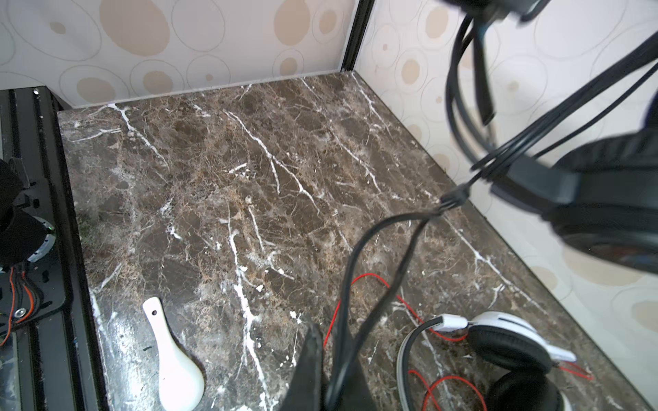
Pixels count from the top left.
[request] What depth does the camera see point (560, 353) at?
[reply] ~31.4 cm
[request] Could you estimate how far point (462, 323) is from the camera?
[reply] ~34.4 cm
[request] Distance of point (235, 62) from the lens?
[reply] ~59.2 cm
